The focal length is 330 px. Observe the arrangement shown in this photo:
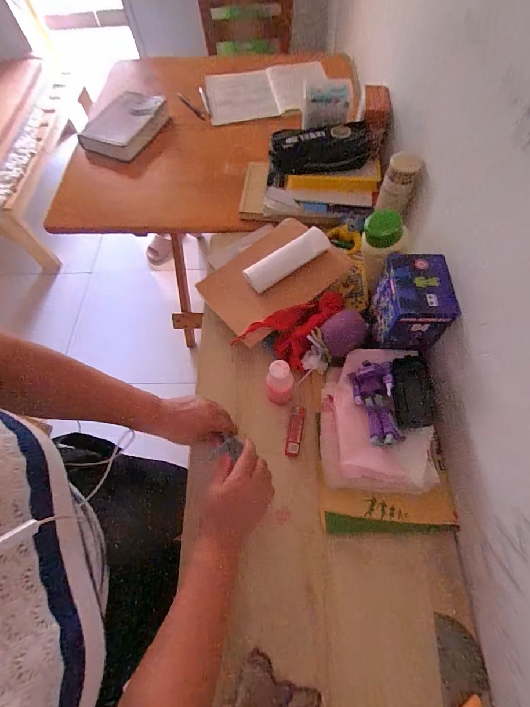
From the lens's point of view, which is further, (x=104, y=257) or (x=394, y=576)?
(x=104, y=257)

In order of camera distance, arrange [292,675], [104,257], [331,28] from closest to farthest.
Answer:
1. [292,675]
2. [331,28]
3. [104,257]

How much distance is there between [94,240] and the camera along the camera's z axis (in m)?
1.565

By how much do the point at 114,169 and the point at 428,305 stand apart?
0.917 m

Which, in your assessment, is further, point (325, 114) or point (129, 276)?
point (129, 276)

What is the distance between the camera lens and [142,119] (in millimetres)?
898

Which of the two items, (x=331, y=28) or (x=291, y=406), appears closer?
(x=291, y=406)

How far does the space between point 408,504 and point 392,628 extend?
162 millimetres

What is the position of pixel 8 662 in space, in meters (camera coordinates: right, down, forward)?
(-0.145, 0.175, 0.187)

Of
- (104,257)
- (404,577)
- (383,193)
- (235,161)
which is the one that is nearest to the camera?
(404,577)

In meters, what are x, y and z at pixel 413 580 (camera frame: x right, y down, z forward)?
(0.207, 0.316, 0.460)

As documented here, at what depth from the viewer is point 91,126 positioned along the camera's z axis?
36.92 inches

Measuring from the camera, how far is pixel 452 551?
18.22 inches

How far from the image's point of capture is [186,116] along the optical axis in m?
0.979

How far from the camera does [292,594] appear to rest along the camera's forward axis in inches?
18.31

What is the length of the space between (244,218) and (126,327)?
123.4 cm

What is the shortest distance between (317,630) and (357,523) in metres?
0.147

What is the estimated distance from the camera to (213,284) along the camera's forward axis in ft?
2.032

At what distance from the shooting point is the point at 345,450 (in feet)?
1.613

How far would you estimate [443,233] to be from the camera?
0.522 m

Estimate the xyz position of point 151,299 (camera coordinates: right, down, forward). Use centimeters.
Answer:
(-59.9, -28.5, 173.8)

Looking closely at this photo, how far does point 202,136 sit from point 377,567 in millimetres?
1138

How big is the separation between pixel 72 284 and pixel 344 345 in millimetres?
1586
